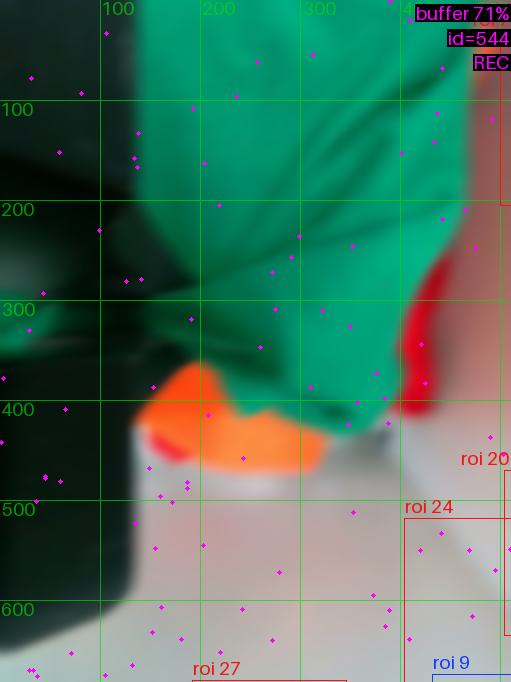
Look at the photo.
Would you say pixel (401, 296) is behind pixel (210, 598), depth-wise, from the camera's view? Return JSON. {"answer": false}
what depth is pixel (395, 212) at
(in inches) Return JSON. {"answer_in": 6.7}
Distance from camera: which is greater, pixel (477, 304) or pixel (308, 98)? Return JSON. {"answer": "pixel (477, 304)"}
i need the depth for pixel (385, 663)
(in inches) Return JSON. {"answer_in": 6.3}
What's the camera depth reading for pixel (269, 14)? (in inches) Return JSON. {"answer_in": 6.5}
